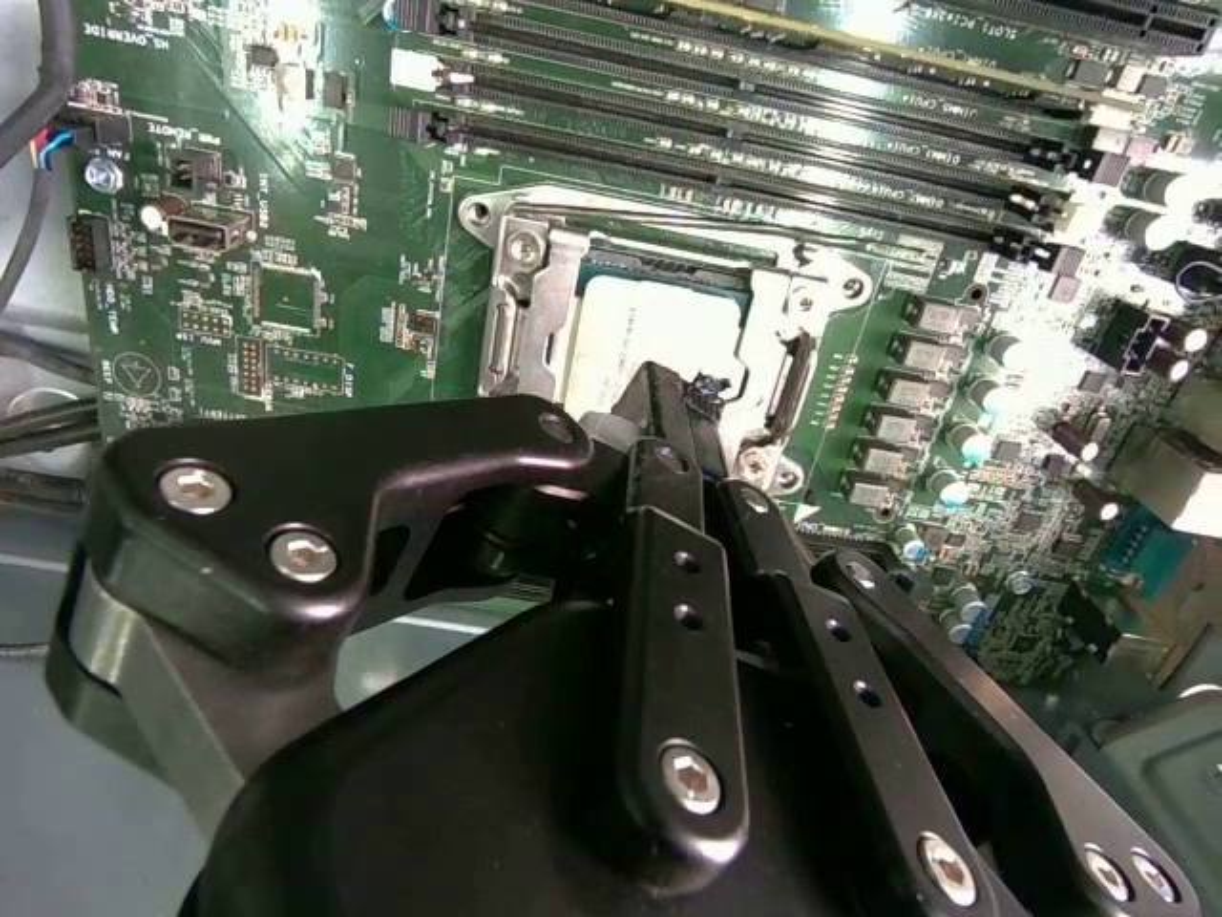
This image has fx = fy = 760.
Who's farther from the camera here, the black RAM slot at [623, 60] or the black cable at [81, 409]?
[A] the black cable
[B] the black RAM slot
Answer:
[A] the black cable
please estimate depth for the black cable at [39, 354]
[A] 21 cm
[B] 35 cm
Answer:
[A] 21 cm
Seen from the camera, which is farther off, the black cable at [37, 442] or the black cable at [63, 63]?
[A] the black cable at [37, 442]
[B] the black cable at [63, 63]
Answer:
[A] the black cable at [37, 442]
